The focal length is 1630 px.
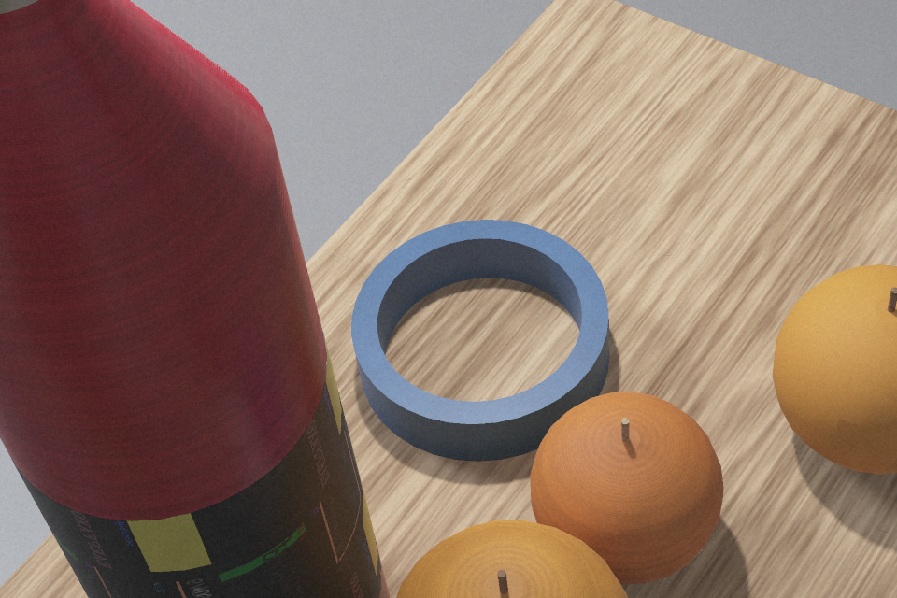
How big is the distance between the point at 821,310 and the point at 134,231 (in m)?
0.279

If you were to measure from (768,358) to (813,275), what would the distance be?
44mm

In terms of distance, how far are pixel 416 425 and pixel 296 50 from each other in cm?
132.5

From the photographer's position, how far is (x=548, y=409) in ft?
1.890

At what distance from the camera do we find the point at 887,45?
5.824ft

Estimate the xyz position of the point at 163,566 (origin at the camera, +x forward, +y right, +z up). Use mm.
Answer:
(422, -74, -69)

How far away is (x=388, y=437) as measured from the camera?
60.1 cm

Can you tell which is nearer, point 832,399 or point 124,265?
point 124,265

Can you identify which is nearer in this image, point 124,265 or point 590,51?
point 124,265

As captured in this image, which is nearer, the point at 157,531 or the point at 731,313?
the point at 157,531

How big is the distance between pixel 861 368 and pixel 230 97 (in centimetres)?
25.4

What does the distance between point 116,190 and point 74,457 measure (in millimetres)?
80

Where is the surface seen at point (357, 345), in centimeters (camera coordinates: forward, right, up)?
(59.8, -3.3, -1.7)

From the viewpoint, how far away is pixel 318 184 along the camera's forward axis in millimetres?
1725

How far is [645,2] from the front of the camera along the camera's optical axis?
1854mm

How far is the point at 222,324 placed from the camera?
363mm

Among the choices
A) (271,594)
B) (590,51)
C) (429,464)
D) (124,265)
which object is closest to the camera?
(124,265)

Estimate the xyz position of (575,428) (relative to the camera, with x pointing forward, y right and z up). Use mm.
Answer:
(530, 41, -42)

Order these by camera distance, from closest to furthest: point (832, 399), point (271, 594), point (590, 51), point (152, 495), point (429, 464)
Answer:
point (152, 495) → point (271, 594) → point (832, 399) → point (429, 464) → point (590, 51)

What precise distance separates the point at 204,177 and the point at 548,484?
216mm

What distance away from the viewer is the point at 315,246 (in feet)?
5.482

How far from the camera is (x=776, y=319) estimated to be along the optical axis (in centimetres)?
61.8

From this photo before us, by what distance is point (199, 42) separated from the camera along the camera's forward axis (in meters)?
1.881
